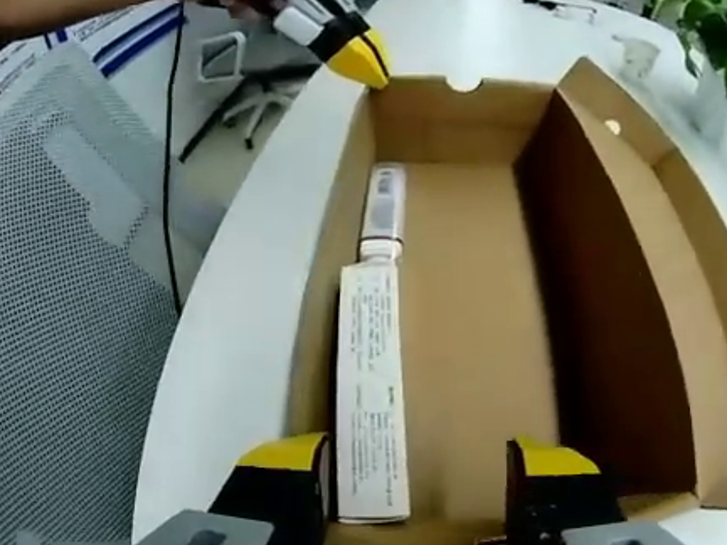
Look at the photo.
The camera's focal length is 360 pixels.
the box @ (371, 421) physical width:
1 inch.
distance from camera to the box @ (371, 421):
5 inches.
